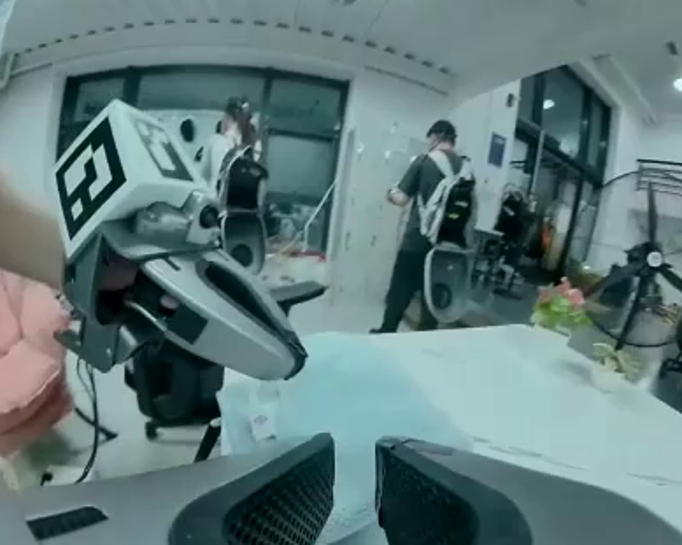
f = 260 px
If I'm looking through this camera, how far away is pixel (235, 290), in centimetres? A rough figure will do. 18 cm
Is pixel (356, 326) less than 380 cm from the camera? Yes
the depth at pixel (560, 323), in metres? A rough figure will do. 0.38 m
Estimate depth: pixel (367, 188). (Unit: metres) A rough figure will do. 2.63 m
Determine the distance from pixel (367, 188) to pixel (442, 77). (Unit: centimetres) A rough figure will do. 185 cm
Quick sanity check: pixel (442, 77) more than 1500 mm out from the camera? Yes
